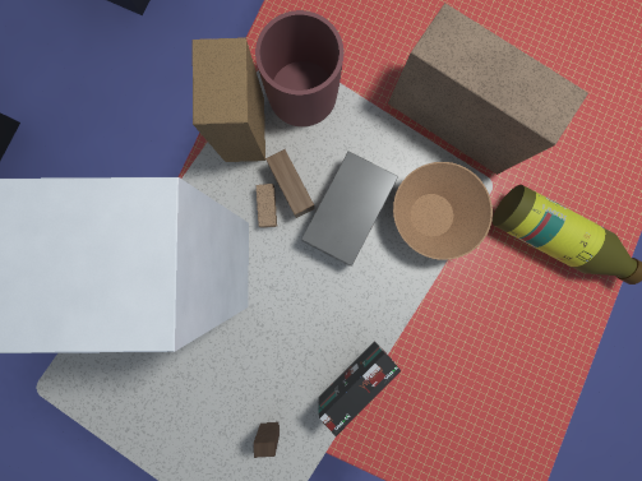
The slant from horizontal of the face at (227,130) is 90 degrees.
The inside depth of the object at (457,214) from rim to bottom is 41 millimetres.
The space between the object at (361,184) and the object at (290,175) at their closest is 5 millimetres.
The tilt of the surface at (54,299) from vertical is 90 degrees.
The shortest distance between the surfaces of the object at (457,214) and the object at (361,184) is 9 millimetres.
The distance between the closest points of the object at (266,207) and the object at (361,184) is 37 millimetres.
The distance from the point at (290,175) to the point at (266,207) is 51 millimetres.
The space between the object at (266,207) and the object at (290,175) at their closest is 6 millimetres.
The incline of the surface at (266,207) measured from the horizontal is 0 degrees.
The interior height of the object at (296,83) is 88 millimetres.
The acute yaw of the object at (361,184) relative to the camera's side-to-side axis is 62 degrees.
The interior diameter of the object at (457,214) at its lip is 113 millimetres.
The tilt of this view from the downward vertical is 4 degrees.
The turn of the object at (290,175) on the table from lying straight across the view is 63 degrees.
